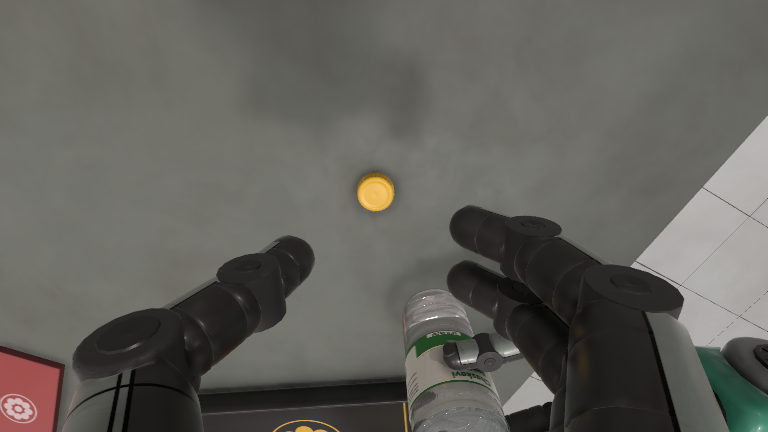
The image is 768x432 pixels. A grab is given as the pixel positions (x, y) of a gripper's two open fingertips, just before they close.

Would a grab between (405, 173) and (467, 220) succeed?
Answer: No

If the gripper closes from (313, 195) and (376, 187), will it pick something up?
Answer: No

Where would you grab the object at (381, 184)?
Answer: [[346, 188], [405, 192]]

